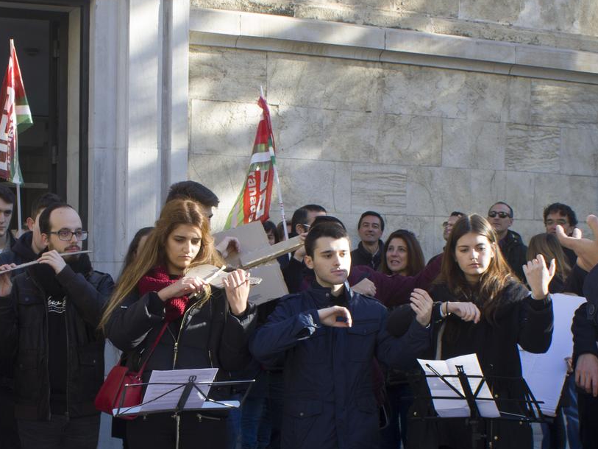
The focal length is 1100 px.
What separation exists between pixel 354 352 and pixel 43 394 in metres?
1.61

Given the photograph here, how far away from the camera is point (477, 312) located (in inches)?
204

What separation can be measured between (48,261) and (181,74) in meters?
3.87

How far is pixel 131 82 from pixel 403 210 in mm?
2846

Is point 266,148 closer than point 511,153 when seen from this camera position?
Yes

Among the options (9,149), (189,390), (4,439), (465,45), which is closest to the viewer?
(189,390)

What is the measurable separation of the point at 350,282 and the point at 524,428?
2.61m

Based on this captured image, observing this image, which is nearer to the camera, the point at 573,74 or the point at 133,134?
the point at 133,134

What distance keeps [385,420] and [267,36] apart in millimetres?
3623

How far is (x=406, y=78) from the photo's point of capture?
10.3 metres

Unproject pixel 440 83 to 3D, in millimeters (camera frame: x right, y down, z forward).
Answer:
(1288, -1291, 10481)

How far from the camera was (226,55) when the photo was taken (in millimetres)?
9421

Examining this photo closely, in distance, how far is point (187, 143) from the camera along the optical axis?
910cm

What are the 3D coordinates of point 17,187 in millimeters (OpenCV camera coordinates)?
(-2148, -287, 8286)

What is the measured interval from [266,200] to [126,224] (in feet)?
3.75

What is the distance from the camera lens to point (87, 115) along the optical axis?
899cm

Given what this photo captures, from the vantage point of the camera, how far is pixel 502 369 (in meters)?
5.54

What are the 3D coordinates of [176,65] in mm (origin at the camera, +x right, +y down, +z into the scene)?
(-1005, -1284, 9013)

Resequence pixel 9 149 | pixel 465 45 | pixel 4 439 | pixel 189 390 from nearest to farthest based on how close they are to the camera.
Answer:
pixel 189 390 < pixel 4 439 < pixel 9 149 < pixel 465 45

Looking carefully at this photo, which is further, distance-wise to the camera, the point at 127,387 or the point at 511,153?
the point at 511,153

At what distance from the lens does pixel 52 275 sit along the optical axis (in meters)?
5.63

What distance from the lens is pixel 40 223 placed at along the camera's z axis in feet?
19.7

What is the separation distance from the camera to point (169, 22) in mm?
9050
